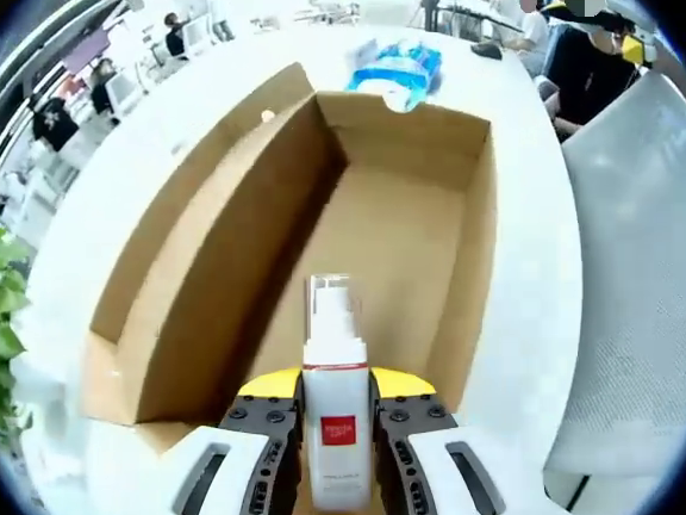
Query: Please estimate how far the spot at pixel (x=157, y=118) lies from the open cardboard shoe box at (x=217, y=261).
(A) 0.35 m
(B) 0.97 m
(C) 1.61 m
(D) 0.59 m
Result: (D)
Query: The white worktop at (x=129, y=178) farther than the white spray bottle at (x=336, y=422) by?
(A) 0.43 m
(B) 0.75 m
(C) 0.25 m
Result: (C)
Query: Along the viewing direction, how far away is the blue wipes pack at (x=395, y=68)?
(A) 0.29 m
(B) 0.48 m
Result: (A)
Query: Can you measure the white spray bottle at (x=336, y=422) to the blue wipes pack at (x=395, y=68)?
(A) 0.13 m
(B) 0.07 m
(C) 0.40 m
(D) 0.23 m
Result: (C)
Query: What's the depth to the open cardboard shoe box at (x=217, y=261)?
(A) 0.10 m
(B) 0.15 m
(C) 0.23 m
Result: (B)
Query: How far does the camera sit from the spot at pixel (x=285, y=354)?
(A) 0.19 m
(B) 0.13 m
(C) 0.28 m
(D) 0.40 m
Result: (A)
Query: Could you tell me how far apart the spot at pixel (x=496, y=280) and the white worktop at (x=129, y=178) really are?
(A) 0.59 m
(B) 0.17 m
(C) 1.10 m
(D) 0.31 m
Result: (A)
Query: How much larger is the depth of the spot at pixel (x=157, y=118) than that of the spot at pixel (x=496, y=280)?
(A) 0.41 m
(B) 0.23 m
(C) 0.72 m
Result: (B)
